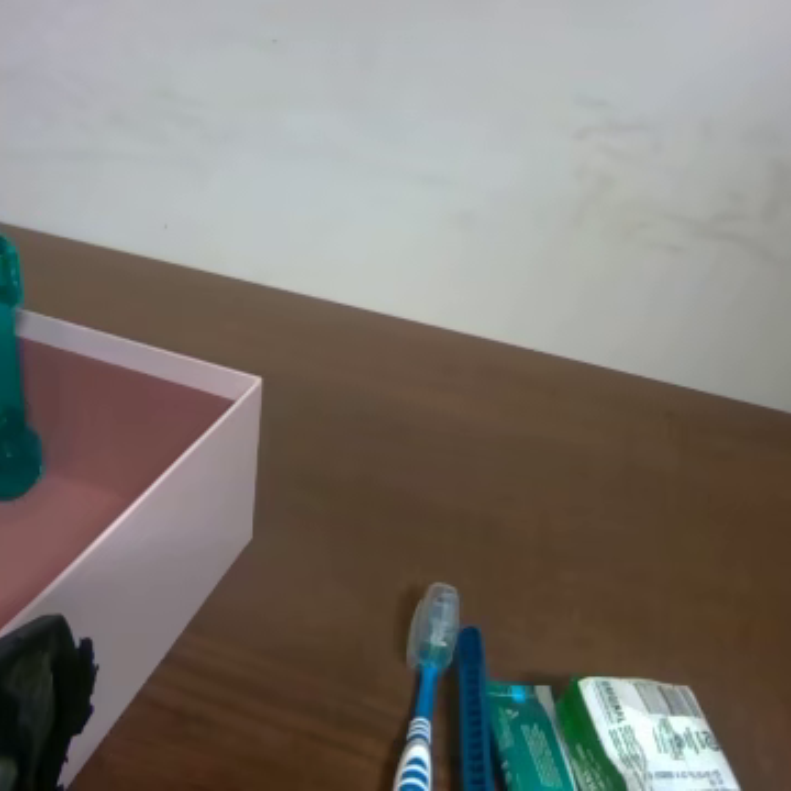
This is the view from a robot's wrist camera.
Input: From the camera's view, to catch the blue toothbrush near x=429, y=682 before it topples sideways into the green-and-white packet near x=627, y=737, put the support on its right or left side?
Output: Right.
Input: Would pushing the blue toothbrush near x=429, y=682 to the left, as seen from the camera, move it toward the green-and-white packet near x=627, y=737?
Output: No.
